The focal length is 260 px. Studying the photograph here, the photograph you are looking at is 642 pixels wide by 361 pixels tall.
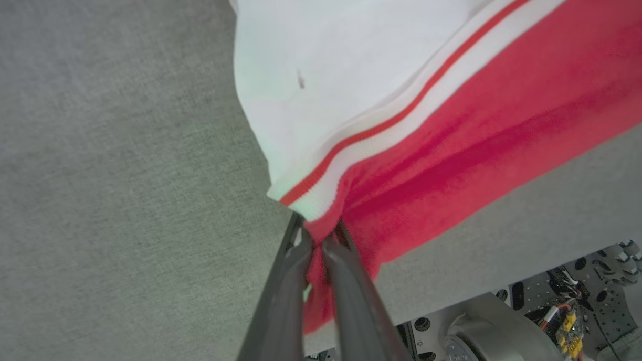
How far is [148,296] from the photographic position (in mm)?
145

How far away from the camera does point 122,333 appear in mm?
146

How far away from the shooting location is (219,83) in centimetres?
11.4

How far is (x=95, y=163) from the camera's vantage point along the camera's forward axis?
119 mm

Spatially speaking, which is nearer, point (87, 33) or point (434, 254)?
point (87, 33)

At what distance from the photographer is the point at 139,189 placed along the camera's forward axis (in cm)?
12.5

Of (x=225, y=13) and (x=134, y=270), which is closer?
(x=225, y=13)

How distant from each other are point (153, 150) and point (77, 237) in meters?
0.07

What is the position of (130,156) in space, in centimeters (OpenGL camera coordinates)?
(-9.2, 1.2, -11.9)

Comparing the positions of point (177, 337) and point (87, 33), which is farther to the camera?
point (177, 337)

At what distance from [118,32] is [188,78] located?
36mm

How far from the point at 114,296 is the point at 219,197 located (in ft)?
0.29

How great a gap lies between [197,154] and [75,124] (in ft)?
0.19

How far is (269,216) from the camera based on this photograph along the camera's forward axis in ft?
0.45

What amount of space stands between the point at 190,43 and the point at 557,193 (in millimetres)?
212

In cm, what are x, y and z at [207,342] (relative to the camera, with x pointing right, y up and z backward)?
(-6.7, -9.6, -15.1)

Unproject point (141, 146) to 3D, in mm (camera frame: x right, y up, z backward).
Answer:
(-85, 16, -118)

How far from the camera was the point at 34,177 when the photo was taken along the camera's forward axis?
0.387ft

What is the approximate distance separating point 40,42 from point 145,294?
13.7 centimetres

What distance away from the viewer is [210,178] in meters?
0.12

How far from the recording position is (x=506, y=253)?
0.16m
